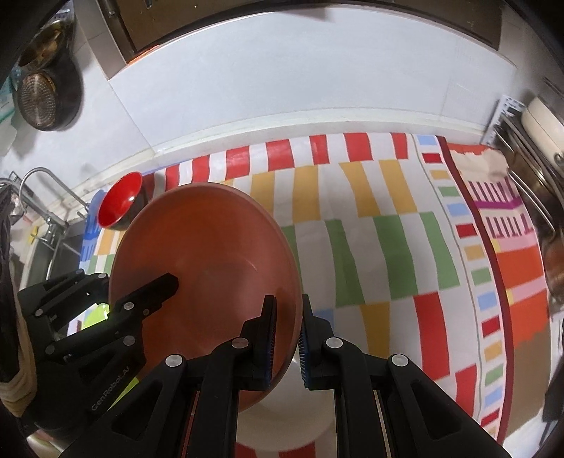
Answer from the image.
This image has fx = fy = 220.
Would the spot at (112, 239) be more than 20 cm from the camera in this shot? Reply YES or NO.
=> YES
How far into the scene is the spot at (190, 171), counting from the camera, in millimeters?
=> about 364 mm
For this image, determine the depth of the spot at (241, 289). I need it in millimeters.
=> about 144 mm
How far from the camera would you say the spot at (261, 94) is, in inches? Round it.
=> about 11 in
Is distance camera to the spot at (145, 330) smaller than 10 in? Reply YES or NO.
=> YES
